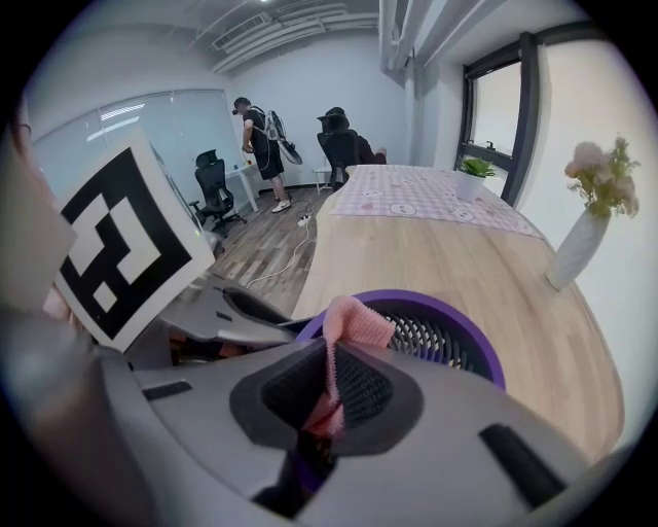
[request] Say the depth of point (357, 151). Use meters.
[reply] 1.275 meters.
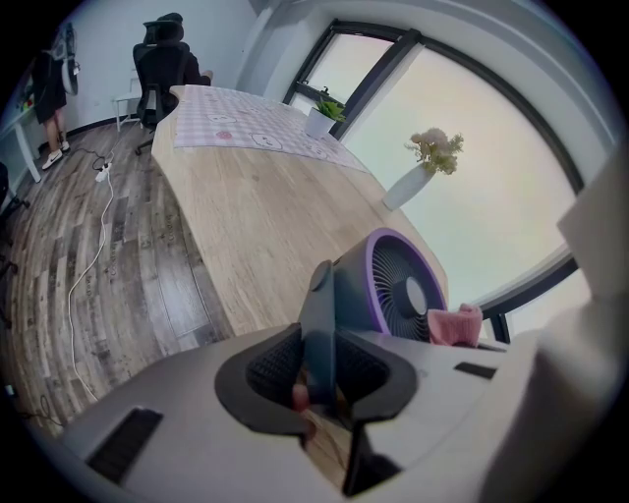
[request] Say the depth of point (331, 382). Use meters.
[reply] 0.077 meters.
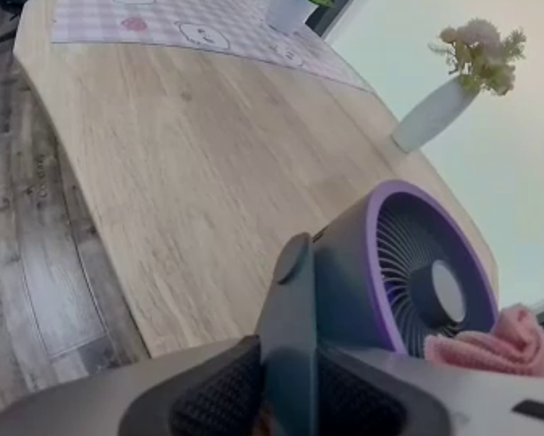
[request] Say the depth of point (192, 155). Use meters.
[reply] 0.191 meters.
